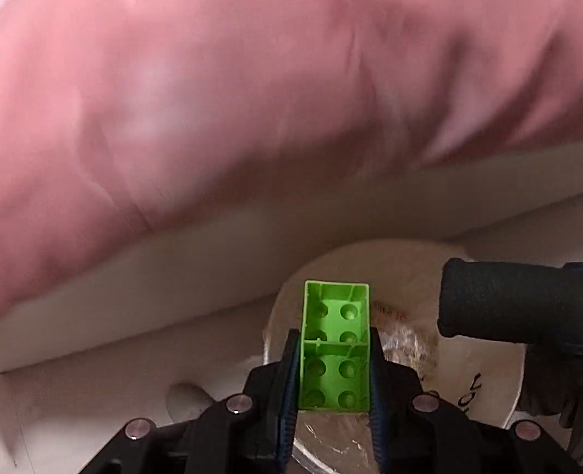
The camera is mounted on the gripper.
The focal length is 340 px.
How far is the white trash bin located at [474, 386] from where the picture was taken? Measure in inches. I'd estimate 12.6 in.
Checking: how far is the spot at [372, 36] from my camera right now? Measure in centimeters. Close to 7.5 cm.
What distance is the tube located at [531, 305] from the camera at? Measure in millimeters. Maybe 100 mm.
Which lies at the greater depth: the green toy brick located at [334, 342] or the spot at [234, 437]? The green toy brick located at [334, 342] is more distant.
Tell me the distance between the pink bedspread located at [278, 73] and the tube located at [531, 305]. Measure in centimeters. I'd say 11.6 cm.
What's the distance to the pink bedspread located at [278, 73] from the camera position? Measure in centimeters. Roughly 7.7 cm.
